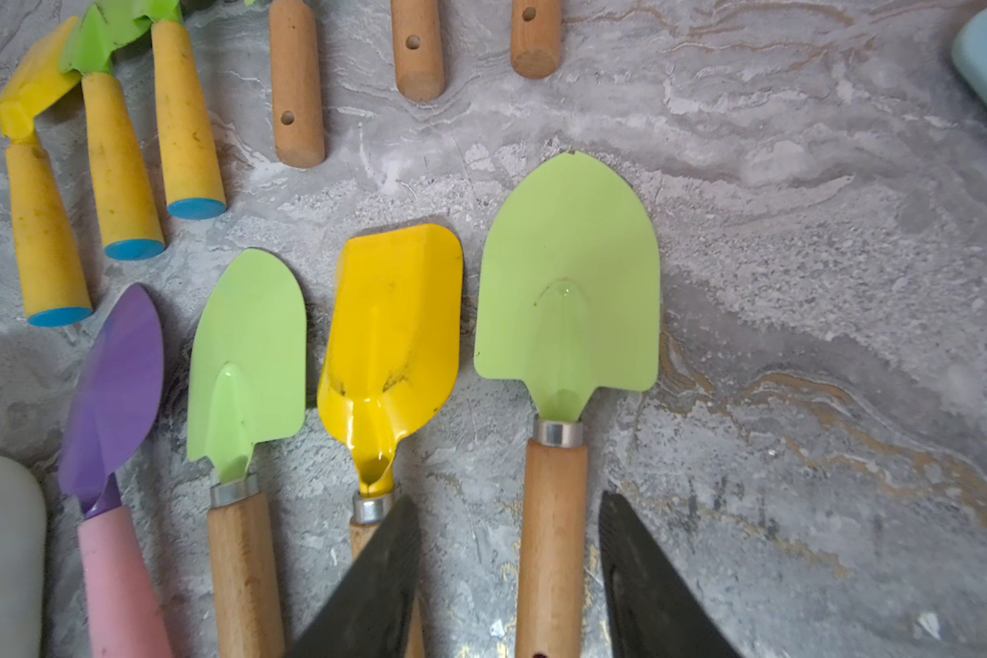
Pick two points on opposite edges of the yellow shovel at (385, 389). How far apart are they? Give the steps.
Actual size ≈ 5.4 cm
Edge pixels: (321, 379), (446, 399)
Apparent size = √((446 - 321)² + (399 - 379)²) = 127 px
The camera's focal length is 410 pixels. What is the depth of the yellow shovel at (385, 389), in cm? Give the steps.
Depth = focal length · actual size / apparent size = 410 · 5.4 / 127 = 17.4 cm
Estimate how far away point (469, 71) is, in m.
0.207
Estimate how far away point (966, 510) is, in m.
0.132
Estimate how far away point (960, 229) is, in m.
0.144
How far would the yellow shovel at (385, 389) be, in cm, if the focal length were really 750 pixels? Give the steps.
Depth = focal length · actual size / apparent size = 750 · 5.4 / 127 = 31.9 cm
